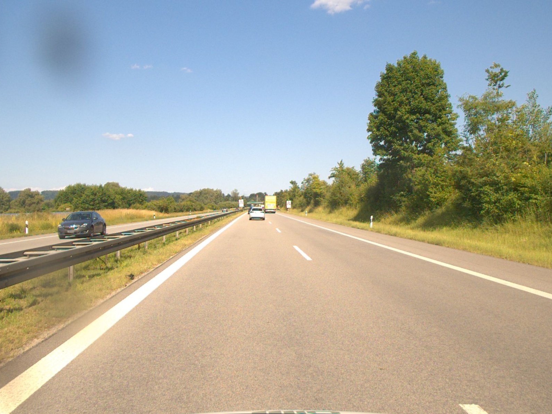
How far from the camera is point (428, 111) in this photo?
45.1 m

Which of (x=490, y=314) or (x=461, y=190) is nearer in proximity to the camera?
(x=490, y=314)

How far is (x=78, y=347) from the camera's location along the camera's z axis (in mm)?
5862

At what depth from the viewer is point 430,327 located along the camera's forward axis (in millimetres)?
7233

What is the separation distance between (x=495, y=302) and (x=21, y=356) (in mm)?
7133

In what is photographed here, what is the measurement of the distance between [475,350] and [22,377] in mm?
4507

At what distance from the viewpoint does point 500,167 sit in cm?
2824

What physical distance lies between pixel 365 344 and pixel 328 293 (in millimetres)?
3728

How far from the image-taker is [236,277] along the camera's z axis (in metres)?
12.0

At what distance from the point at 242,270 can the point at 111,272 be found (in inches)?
119

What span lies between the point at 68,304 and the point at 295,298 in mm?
3557

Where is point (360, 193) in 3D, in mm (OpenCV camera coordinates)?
(10073, -1567, 67105)

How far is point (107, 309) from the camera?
8011 millimetres

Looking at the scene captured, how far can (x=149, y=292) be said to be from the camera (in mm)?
9688

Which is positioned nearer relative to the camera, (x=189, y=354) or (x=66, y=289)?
(x=189, y=354)

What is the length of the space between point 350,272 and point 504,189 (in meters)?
17.4

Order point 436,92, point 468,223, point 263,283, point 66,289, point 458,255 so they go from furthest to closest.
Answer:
point 436,92 > point 468,223 > point 458,255 > point 263,283 > point 66,289

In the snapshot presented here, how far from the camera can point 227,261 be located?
50.4 ft

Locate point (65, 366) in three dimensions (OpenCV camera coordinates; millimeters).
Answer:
(-1998, 1439, 5248)

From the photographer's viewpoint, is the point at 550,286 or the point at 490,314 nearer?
the point at 490,314

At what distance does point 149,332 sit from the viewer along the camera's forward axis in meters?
6.70

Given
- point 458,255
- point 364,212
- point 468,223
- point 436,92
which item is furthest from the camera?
point 364,212

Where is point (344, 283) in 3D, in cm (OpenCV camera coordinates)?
(137, 146, 1116)
